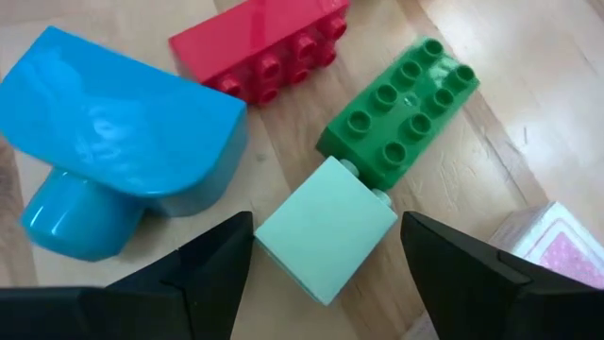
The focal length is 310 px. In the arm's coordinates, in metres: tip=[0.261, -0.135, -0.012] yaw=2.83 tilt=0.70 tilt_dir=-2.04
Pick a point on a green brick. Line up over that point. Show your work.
Green brick: at (380, 133)
Where the gripper would land: (332, 226)
Offset right in the image ≈ 0.014 m
Offset up in the image ≈ 0.029 m
Image right, in the arm's axes = (cos(yaw), sin(yaw)) = (cos(2.83), sin(2.83)) = (-0.952, 0.307)
Image up, in the arm's axes = (-sin(yaw), cos(yaw)) = (-0.307, -0.952)
Move = offset right · image right + offset up · image up = 0.014 · (-0.952, 0.307) + 0.029 · (-0.307, -0.952) = (-0.022, -0.023) m
Goal = tip + move = (0.261, -0.135) + (-0.022, -0.023) = (0.239, -0.158) m
Distance to move = √((-0.022)² + (-0.023)²) = 0.032 m
Lined up before moving (within 0.02 m)? 0.032 ≥ 0.02, so no
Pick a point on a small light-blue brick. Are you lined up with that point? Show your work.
Small light-blue brick: at (319, 235)
Where the gripper would land: (332, 226)
Offset right in the image ≈ -0.008 m
Offset up in the image ≈ -0.006 m
Image right, in the arm's axes = (cos(yaw), sin(yaw)) = (cos(2.83), sin(2.83)) = (-0.952, 0.307)
Image up, in the arm's axes = (-sin(yaw), cos(yaw)) = (-0.307, -0.952)
Move = offset right · image right + offset up · image up = -0.008 · (-0.952, 0.307) + (-0.006) · (-0.307, -0.952) = (0.009, 0.003) m
Goal = tip + move = (0.261, -0.135) + (0.009, 0.003) = (0.270, -0.132) m
Distance to move = √(0.009² + 0.003²) = 0.009 m
Lined up (within 0.02 m)? 0.009 < 0.02, so yes
